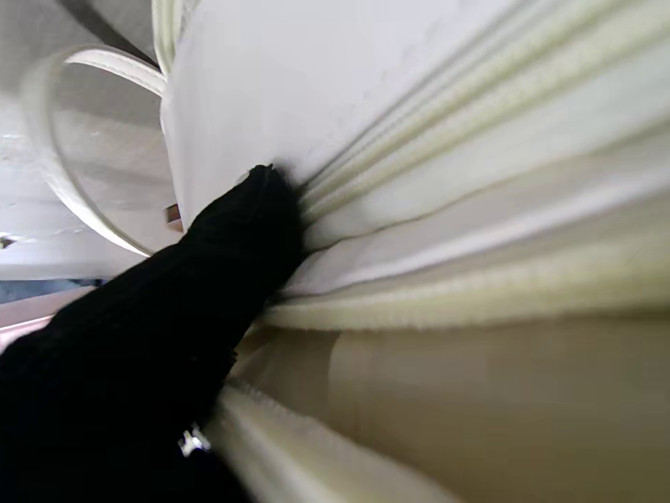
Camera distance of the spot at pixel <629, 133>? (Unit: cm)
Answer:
The depth is 5.3cm.
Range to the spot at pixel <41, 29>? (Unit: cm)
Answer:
Looks like 14.7cm.
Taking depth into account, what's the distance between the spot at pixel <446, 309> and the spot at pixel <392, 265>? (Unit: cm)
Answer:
Best guess: 1.3cm.
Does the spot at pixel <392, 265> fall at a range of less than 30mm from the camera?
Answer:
No
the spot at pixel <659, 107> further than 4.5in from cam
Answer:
No
